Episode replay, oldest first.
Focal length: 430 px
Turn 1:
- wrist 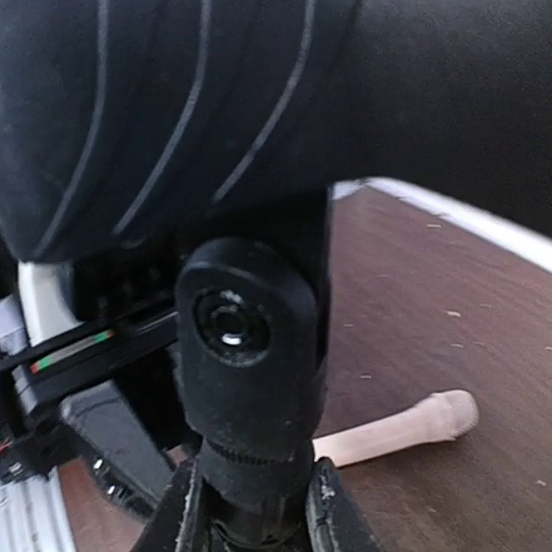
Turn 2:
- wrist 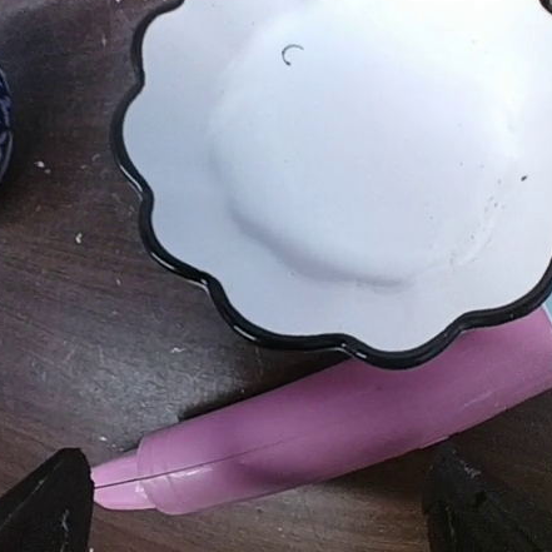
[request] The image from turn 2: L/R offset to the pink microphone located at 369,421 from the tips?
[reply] It's 2.9cm to the right.
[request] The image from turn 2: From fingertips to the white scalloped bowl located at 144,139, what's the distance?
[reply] Close to 9.7cm.
